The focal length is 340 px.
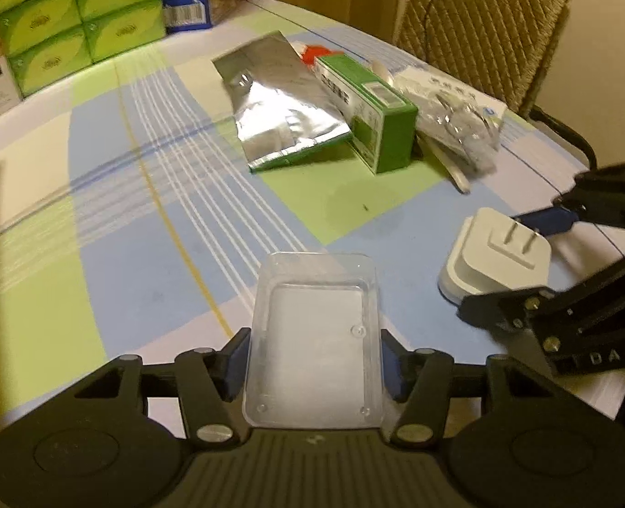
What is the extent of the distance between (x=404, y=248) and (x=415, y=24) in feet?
2.80

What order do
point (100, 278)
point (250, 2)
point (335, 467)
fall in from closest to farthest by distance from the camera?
point (335, 467), point (100, 278), point (250, 2)

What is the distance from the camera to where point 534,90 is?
2.086ft

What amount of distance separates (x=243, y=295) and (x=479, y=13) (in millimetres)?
848

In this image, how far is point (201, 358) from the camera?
9.6cm

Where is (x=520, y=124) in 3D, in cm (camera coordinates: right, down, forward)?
(24.1, -15.0, 32.4)

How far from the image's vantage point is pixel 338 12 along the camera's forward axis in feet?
2.45

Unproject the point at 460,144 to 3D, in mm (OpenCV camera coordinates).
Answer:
(113, -84, 236)

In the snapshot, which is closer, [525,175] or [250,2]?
[525,175]

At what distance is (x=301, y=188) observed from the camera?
0.24m

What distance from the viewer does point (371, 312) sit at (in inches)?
6.41

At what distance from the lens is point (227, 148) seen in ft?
0.89

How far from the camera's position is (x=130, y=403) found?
0.07 meters

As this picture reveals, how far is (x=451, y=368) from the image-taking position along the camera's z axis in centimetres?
8.6

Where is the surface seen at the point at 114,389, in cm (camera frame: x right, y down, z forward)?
(-5.6, 3.8, 7.9)

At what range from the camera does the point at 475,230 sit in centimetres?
17.9

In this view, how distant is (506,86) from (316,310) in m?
0.79

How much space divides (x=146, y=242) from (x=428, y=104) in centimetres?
26.1

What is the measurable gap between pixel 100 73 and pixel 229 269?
42.2 centimetres

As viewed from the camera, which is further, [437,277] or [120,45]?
[120,45]

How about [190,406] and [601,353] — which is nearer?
[190,406]

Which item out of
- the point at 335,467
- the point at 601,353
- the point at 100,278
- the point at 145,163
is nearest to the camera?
the point at 335,467

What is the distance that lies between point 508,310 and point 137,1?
59.8 cm
